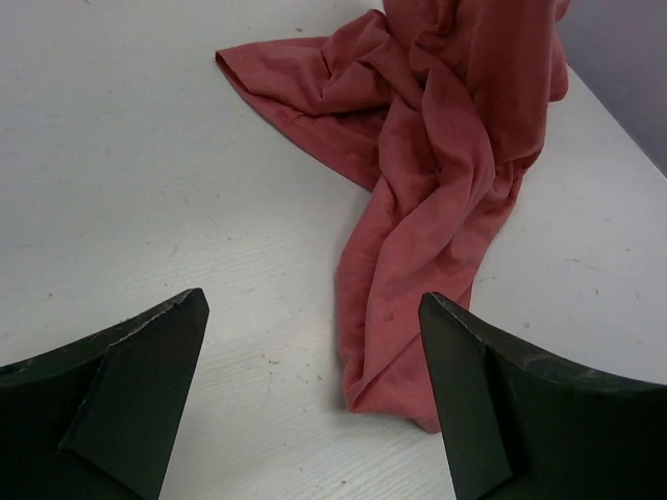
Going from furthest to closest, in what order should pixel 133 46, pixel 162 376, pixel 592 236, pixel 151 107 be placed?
pixel 592 236
pixel 133 46
pixel 151 107
pixel 162 376

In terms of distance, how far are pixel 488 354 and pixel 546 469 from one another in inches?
1.00

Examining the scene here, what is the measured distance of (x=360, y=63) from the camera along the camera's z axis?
0.38 meters

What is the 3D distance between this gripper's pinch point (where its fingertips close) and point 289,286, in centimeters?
15.8

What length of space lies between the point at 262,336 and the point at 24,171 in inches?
8.16

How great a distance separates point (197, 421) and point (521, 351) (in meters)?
0.22

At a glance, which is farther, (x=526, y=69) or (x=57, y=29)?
(x=57, y=29)

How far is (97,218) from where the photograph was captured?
28.9 centimetres

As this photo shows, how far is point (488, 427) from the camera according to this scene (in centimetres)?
8.6

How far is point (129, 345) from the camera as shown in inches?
3.76

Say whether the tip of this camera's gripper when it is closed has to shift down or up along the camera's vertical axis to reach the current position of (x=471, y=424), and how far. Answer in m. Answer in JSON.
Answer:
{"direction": "down", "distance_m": 0.024}

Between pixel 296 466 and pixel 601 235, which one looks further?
pixel 601 235

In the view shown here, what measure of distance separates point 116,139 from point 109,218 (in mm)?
73

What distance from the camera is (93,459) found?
81mm

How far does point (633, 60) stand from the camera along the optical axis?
1.859ft

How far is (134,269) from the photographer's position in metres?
0.28

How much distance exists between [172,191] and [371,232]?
6.17 inches

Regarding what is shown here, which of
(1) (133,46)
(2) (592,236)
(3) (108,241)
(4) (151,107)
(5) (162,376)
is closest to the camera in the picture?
(5) (162,376)

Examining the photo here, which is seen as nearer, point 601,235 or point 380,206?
point 380,206

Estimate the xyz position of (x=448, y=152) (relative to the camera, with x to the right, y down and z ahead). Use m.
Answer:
(0.094, -0.078, 0.313)

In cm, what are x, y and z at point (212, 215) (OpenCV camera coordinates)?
(-8.7, -3.0, 31.5)

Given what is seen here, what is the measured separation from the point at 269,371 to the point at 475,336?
201 mm

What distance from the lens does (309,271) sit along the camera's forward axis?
0.32m

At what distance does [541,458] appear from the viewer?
6.6 cm

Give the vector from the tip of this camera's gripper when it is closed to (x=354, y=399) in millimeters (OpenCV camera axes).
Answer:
(23, 74, 104)

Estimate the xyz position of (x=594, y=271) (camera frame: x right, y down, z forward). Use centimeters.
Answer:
(26.7, 1.7, 40.2)

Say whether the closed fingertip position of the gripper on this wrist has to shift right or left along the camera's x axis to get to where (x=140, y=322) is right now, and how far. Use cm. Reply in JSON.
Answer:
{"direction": "left", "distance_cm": 4.5}
